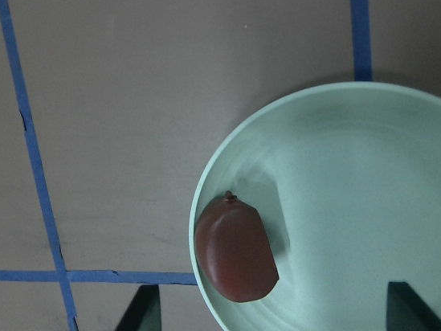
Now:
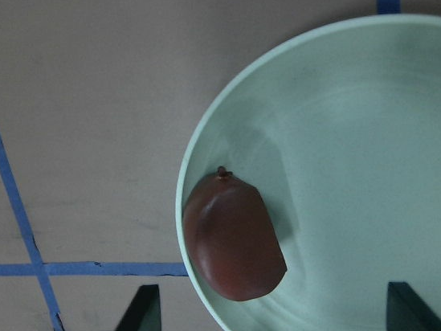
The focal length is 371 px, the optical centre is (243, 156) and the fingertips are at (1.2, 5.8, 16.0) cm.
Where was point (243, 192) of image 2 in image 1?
[246, 212]
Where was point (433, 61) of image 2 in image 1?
[397, 116]
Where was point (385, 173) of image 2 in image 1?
[360, 202]
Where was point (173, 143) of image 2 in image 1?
[188, 170]
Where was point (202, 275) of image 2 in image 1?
[208, 278]
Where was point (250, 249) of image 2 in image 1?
[250, 258]
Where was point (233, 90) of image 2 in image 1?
[241, 130]
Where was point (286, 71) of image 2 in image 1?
[283, 118]
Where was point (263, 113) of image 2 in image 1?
[263, 150]
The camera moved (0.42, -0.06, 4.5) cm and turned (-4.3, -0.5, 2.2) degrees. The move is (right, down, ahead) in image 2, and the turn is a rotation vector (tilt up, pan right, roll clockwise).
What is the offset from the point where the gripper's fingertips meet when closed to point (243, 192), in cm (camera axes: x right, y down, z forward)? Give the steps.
Same point in image 1: (246, 212)
Lens distortion: small
Corrected for the turn = (246, 212) rotated by (4.3, 0.5, -2.2) degrees = (251, 184)
Parallax in x = 251 - 243 = 8 px, too small to triangulate
Estimated depth ≈ 17.3 cm
Right of the camera = (x - centre x) · depth / focal length = (243 - 243) · 17.3 / 371 = 0.0 cm
Down from the camera = (y - centre y) · depth / focal length = (192 - 156) · 17.3 / 371 = 1.7 cm
Offset = (right, down, depth) - fingertips = (0.0, 1.7, 17.3) - (1.2, 5.8, 16.0) = (-1.2, -4.1, 1.3) cm
Between the fingers? no
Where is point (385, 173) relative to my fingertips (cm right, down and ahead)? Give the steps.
Same point in image 1: (360, 202)
Lens distortion: small
Corrected for the turn = (360, 202) rotated by (4.3, 0.5, -2.2) degrees = (364, 169)
Parallax in x = 364 - 385 = -21 px
Pixels from centre = 364 - 243 = 121 px
Depth = (focal length · move right - pixels from centre · move ahead) / parallax = (371 · 0.42 - 121 · 4.5) / (-21) = (155.82 - 544.5) / (-21) = -388.68 / (-21) = 18.5 cm
Right of the camera = (x - centre x) · depth / focal length = (385 - 243) · 18.5 / 371 = 7.1 cm
Down from the camera = (y - centre y) · depth / focal length = (173 - 156) · 18.5 / 371 = 0.8 cm
Offset = (right, down, depth) - fingertips = (7.1, 0.8, 18.5) - (1.2, 5.8, 16.0) = (5.9, -5.0, 2.5) cm
Between the fingers? no
